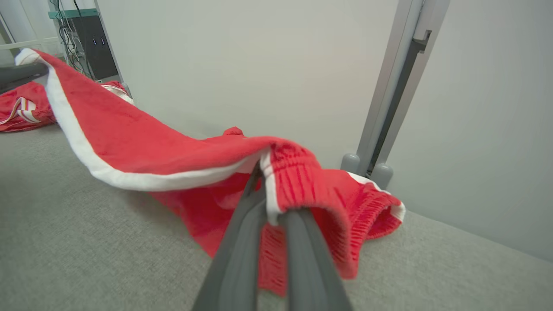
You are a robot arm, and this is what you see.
From this vantage point, how far off is the spot at pixel (506, 287)? Roughly is fine. Tell me briefly. Answer: Roughly 15 centimeters.
From this vantage point, how far off is the spot at pixel (436, 198)? Roughly is fine. Tell me briefly. Answer: Roughly 36 centimeters.
If you measured straight from the spot at pixel (436, 198) to the spot at pixel (506, 287) with a ruler, what would you get? Roughly is fine. Tell me briefly. Answer: About 24 centimeters.
